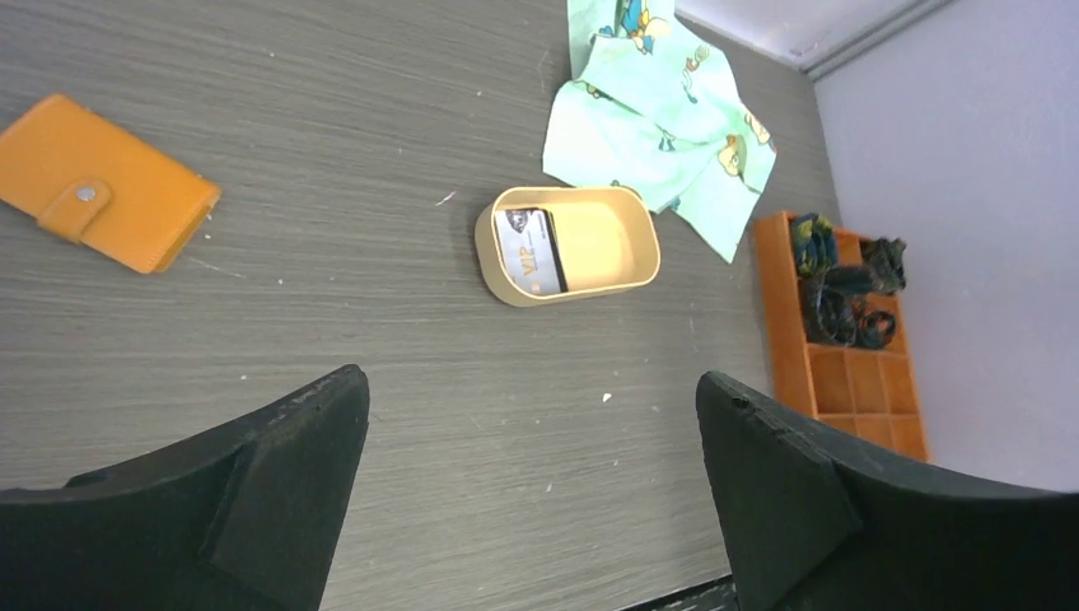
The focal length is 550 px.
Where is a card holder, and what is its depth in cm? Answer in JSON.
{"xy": [110, 194], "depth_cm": 33.6}
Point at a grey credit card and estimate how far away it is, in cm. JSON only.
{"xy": [526, 229], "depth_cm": 51.0}
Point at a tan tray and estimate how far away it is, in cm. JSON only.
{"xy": [605, 232], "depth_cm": 57.4}
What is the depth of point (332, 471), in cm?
12.1
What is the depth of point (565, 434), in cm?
50.2
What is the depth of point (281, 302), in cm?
39.7
